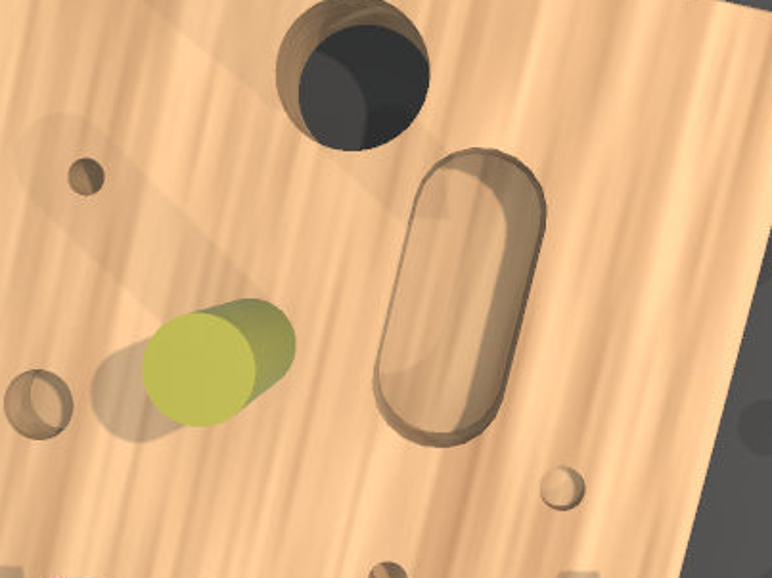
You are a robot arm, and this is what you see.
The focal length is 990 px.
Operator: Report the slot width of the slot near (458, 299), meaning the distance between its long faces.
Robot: ~2.6 centimeters.
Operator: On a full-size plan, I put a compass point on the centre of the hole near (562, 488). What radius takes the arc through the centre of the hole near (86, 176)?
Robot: ~11.3 centimeters.
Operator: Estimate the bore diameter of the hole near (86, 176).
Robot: ~0.8 centimeters.
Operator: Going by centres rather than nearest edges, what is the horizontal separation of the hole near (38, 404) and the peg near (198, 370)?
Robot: ~4.5 centimeters.
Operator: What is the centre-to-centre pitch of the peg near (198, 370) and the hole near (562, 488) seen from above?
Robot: ~6.8 centimeters.
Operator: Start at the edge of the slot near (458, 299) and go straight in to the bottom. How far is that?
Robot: ~1.5 centimeters.
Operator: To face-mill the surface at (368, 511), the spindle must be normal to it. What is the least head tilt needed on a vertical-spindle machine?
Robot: ~0°.
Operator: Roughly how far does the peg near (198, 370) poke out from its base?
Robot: ~3.9 centimeters.
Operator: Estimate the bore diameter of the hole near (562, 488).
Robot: ~0.9 centimeters.
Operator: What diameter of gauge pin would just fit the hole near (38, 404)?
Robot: ~1.5 centimeters.
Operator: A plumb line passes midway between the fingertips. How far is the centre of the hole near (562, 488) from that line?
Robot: ~2.1 centimeters.
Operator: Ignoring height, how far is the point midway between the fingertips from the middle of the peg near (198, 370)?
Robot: ~5.2 centimeters.
